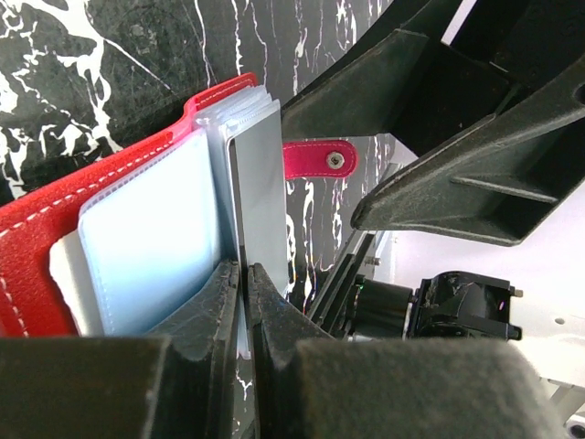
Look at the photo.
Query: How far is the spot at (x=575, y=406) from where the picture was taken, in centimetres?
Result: Around 74 cm.
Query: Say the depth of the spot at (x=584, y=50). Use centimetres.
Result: Around 16 cm.
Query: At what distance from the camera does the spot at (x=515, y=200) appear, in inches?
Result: Around 7 in.
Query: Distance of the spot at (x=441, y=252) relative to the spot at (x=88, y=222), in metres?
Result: Around 0.70 m.
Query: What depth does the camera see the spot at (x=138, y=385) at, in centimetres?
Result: Around 3 cm.
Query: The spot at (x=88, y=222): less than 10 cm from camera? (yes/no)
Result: Yes.
